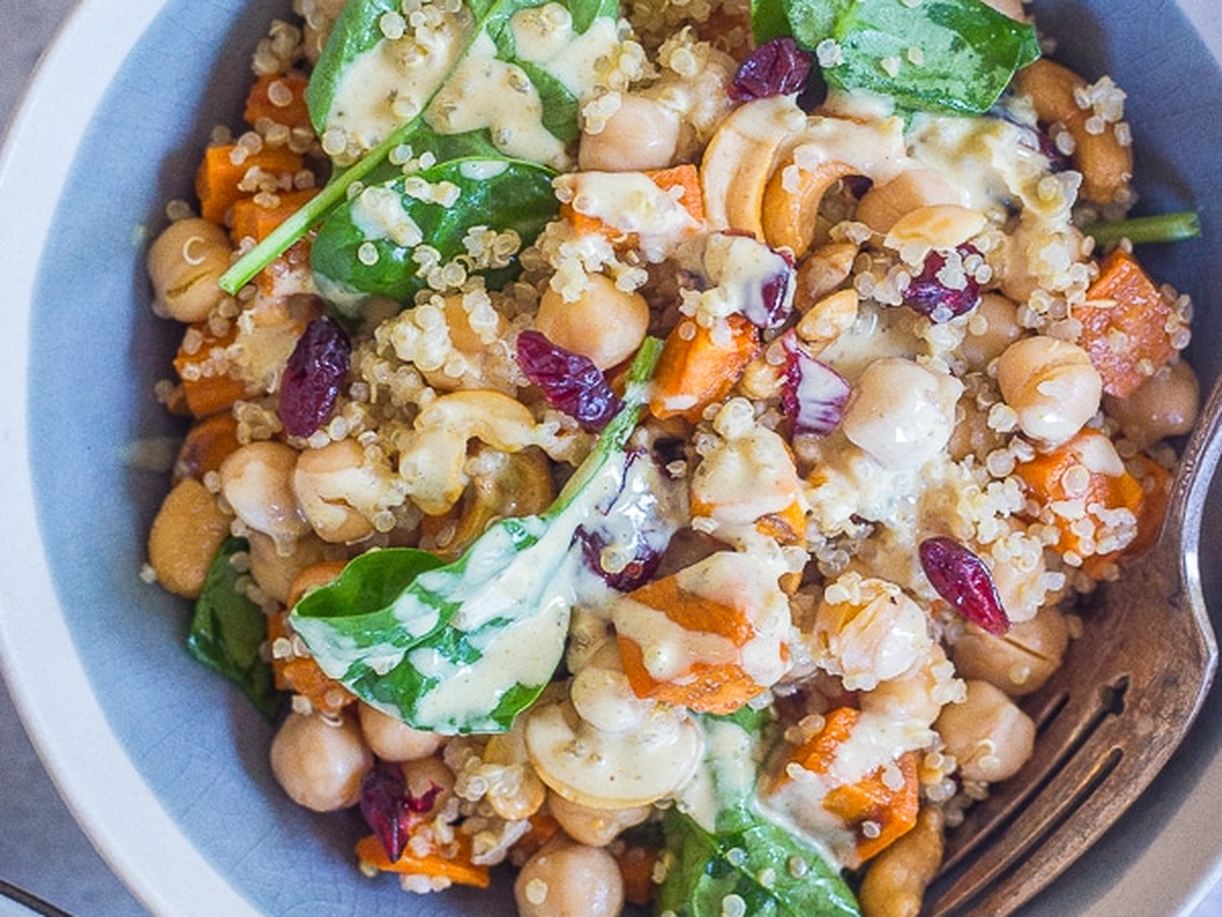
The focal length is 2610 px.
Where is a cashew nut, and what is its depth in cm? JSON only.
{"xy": [612, 757], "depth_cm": 32.5}
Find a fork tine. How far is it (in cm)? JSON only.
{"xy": [1029, 836], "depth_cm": 33.7}
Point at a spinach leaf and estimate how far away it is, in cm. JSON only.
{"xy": [471, 45], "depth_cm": 32.5}
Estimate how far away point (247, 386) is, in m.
0.339
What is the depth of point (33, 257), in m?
0.322
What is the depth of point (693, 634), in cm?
31.5
